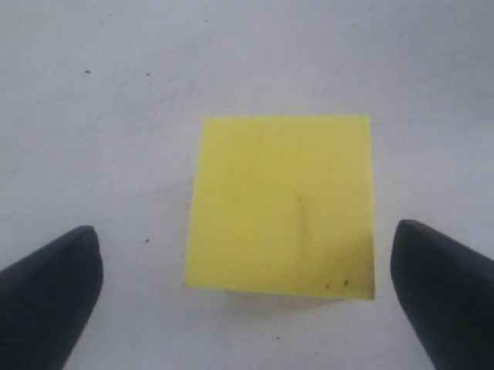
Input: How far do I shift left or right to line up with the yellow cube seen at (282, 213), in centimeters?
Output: right: 1.3 cm
